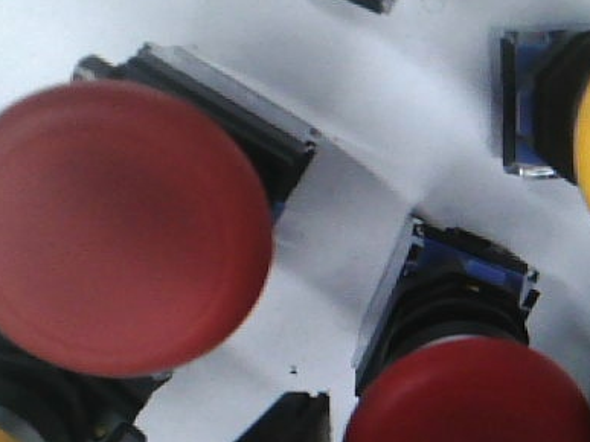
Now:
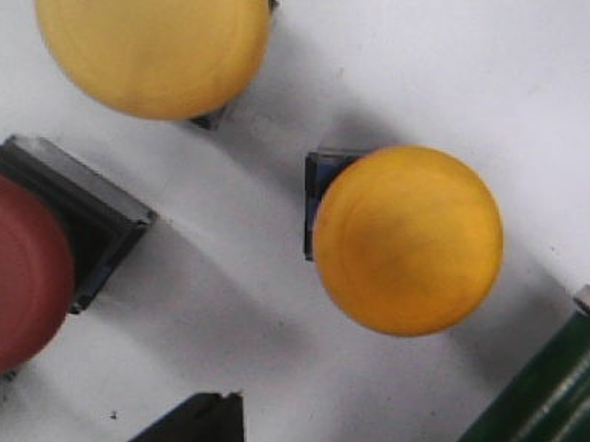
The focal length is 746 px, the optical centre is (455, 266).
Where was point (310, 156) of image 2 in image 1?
[506, 36]
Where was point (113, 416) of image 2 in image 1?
[293, 371]
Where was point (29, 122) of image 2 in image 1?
[158, 26]
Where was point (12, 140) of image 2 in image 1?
[147, 50]
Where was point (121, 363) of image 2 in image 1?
[294, 311]
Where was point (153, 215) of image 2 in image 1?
[316, 133]
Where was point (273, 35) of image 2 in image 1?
out of view
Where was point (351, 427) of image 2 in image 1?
hidden
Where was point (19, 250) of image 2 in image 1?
[202, 196]
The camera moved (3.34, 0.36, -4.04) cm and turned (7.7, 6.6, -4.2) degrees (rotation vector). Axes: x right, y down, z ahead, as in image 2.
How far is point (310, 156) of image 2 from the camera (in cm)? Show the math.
In image 1: (506, 36)
Lens distortion: small
Corrected for the turn = (506, 36) rotated by (-7.7, -6.6, 4.2) degrees = (432, 144)
Disparity in x = 432 - 310 = 122 px
Pixels from centre = 432 - 455 = -23 px
Depth = (focal length * move right - pixels from centre * move ahead) / disparity = (746 * 3.34 - (-23) * (-4.04)) / 122 = (2491.64 - 92.92) / 122 = 2398.72 / 122 = 19.7 cm
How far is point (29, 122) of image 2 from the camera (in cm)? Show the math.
In image 1: (158, 26)
Lens distortion: small
Corrected for the turn = (158, 26) rotated by (-7.7, -6.6, 4.2) degrees = (82, 99)
Disparity in x = 82 - 29 = 53 px
Pixels from centre = 82 - 455 = -373 px
Depth = (focal length * move right - pixels from centre * move ahead) / disparity = (746 * 3.34 - (-373) * (-4.04)) / 53 = (2491.64 - 1506.92) / 53 = 984.72 / 53 = 18.6 cm
